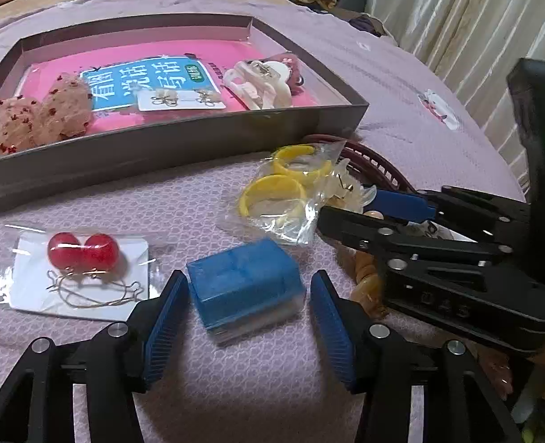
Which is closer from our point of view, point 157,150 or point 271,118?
point 157,150

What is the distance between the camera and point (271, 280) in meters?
0.107

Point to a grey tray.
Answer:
[159, 159]

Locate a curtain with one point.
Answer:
(495,6)

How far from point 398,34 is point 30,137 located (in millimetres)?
1897

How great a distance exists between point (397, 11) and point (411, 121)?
1666mm

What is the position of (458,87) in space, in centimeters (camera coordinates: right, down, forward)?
(106.4, -72.1, 114.5)

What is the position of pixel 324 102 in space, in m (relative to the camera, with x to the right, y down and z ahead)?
(0.052, -0.113, 0.244)

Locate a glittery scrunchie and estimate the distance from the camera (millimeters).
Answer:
(34, 118), 107 millimeters

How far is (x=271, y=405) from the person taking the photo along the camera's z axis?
10.0 cm

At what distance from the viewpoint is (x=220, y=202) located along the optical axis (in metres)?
0.149

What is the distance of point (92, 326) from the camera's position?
93mm

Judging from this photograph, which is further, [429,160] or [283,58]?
[429,160]

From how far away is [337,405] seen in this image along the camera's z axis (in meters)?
0.107

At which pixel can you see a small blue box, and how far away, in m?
(244, 284), 0.103 m

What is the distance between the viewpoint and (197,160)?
0.524ft

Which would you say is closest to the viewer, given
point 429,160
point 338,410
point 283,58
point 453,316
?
point 453,316

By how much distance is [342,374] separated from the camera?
2.93 inches

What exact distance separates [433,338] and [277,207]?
0.435 feet

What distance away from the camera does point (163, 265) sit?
12.1 cm

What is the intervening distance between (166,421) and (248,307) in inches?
2.37
